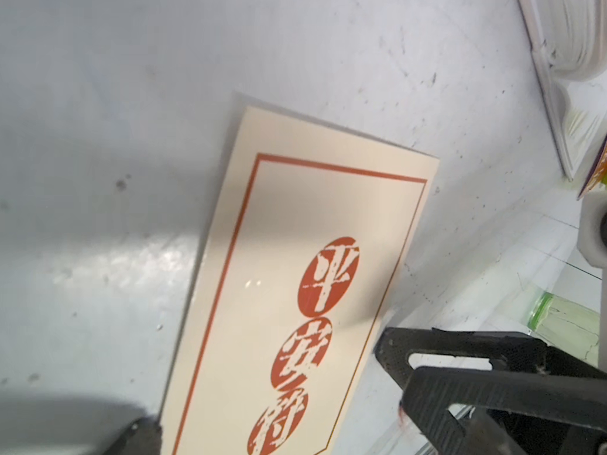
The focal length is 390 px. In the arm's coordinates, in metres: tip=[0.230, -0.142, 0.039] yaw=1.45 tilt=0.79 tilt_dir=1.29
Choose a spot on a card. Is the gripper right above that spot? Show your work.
Card: pixel (323, 192)
Going straight down, the gripper lands at: (231, 364)
Offset right in the image ≈ 0.036 m
Offset up in the image ≈ 0.038 m
Image right, in the arm's axes = (cos(yaw), sin(yaw)) = (cos(1.45), sin(1.45)) = (0.121, 0.993)
Image up, in the arm's axes = (-sin(yaw), cos(yaw)) = (-0.993, 0.121)
Move = offset right · image right + offset up · image up = 0.036 · (0.121, 0.993) + 0.038 · (-0.993, 0.121) = (-0.033, 0.040) m
Target = tip + move = (0.230, -0.142) + (-0.033, 0.040) = (0.197, -0.102) m
Length of the move = √((-0.033)² + 0.040²) = 0.052 m
Lined up (within 0.02 m)? 0.052 ≥ 0.02, so no
